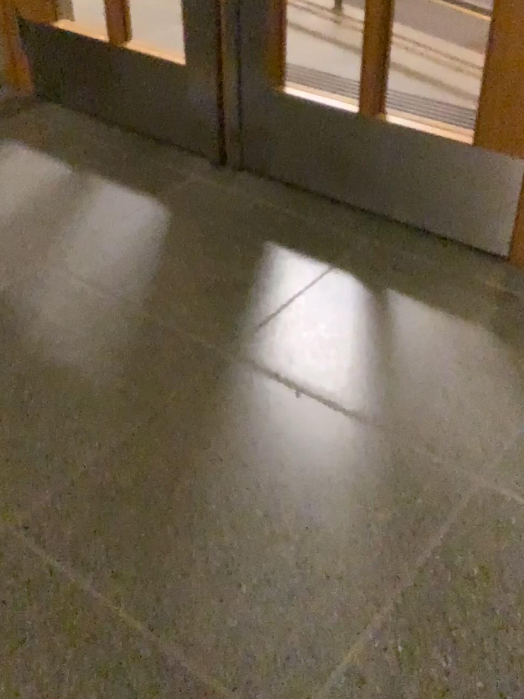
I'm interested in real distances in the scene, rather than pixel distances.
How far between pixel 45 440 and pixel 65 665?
0.56 meters

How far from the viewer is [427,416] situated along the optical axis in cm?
198

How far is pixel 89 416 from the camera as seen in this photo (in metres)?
2.00

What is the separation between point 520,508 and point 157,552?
0.73 meters

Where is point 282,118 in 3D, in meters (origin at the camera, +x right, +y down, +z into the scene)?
(0.07, -0.74, 2.72)

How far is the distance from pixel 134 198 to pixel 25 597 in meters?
1.50

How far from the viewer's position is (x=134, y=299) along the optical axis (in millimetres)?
2349

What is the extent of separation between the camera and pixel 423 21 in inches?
147

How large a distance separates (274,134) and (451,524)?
1.51 m

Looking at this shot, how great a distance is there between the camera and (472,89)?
3551mm

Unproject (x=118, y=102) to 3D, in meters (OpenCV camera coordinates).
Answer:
(-0.53, -0.92, 3.14)

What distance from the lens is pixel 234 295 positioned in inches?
92.6

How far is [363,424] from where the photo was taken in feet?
6.45

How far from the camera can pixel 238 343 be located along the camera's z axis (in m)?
2.19

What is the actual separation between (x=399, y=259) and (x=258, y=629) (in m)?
1.25

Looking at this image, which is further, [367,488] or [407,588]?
[367,488]

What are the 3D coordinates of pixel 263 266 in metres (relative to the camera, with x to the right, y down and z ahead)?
(0.00, -0.24, 2.46)

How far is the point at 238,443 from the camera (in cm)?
192

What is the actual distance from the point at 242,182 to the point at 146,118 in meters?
0.51
